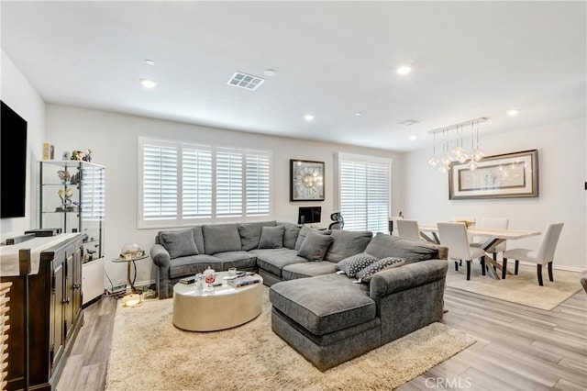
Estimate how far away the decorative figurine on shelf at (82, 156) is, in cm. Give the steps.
Edge pixels: (71, 153), (92, 156)
Actual span ~ 27.5 cm
Span in the image = sqrt((92 - 71)**2 + (156 - 153)**2) = 21 px
Focal length ~ 290 px
Depth = focal length * actual span / span in the image = 290 * 27.5 / 21 = 379.8 cm
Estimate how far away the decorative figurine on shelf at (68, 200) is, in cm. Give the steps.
Edge pixels: (65, 185), (65, 212)
Actual span ~ 34.7 cm
Span in the image = 212 - 185 = 27 px
Depth = focal length * actual span / span in the image = 290 * 34.7 / 27 = 372.7 cm
